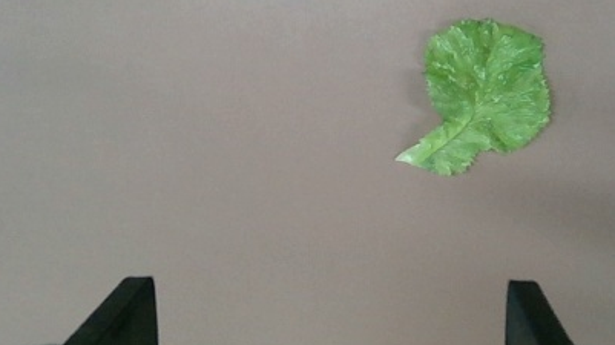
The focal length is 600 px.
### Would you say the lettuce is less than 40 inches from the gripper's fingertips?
Yes.

